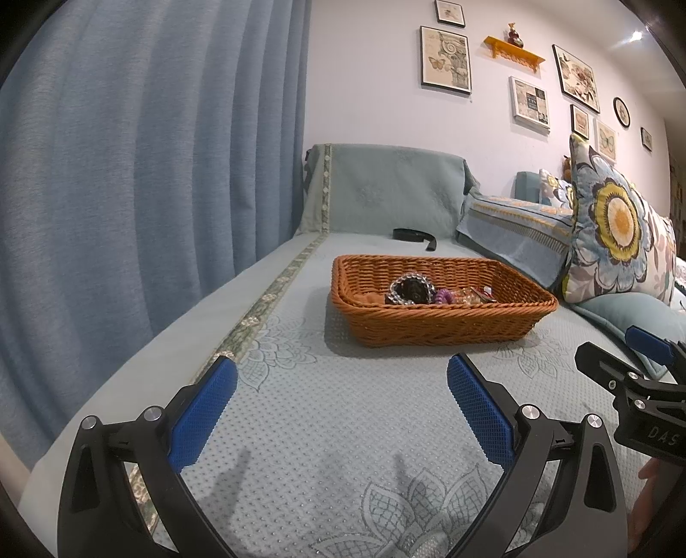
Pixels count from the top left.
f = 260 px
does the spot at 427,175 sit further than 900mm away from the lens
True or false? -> True.
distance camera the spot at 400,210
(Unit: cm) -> About 116.8cm.
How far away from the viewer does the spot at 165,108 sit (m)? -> About 0.320m.
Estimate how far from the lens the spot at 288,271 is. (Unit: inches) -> Maybe 21.7in.
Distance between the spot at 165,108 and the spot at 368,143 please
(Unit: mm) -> Roughly 1119mm.
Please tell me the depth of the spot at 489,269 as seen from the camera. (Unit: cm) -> I'd say 40.7cm.
